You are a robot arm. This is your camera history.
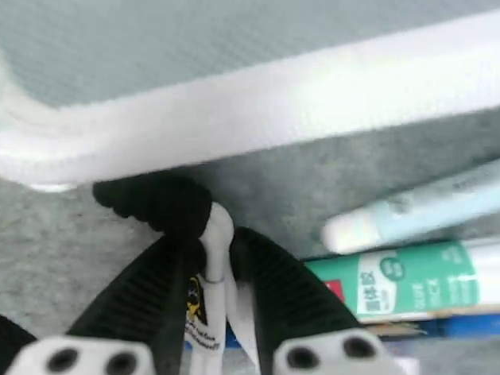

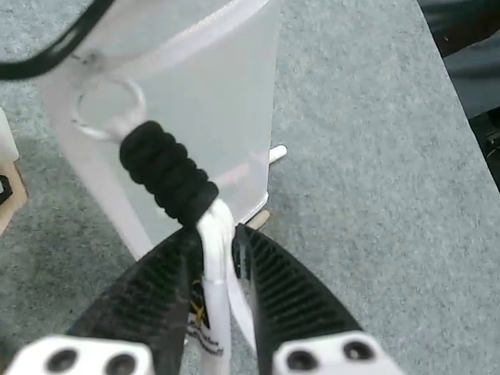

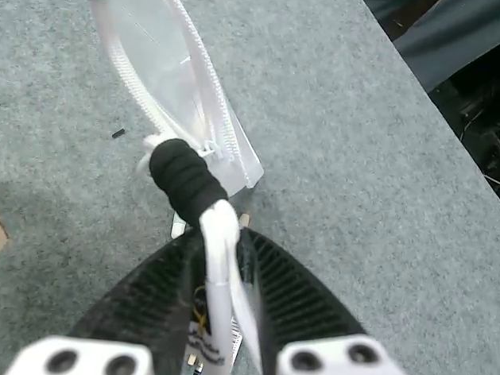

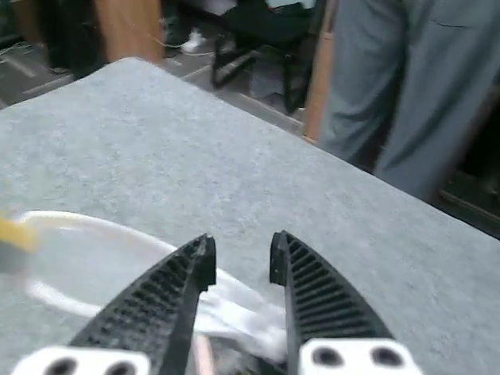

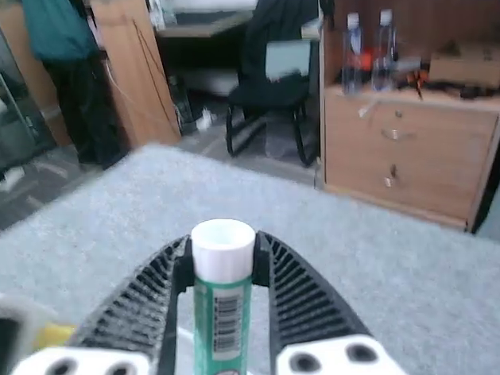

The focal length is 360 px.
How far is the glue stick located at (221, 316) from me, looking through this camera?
124 mm
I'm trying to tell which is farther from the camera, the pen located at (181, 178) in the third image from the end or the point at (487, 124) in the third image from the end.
the point at (487, 124) in the third image from the end
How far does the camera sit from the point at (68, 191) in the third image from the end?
312 mm
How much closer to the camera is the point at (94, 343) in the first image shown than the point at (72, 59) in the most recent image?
1700 mm
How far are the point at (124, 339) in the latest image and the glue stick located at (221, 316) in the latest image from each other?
46 mm
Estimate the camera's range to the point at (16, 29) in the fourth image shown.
2128 mm
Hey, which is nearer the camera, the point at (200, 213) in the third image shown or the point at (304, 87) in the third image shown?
the point at (200, 213) in the third image shown
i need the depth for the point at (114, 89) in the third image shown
352 mm
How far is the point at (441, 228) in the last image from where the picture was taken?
463 mm
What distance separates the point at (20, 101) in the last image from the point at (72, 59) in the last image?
771 mm
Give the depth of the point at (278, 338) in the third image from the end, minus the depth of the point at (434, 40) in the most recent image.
-1078 mm
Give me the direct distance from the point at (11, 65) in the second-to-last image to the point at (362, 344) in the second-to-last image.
2437 mm
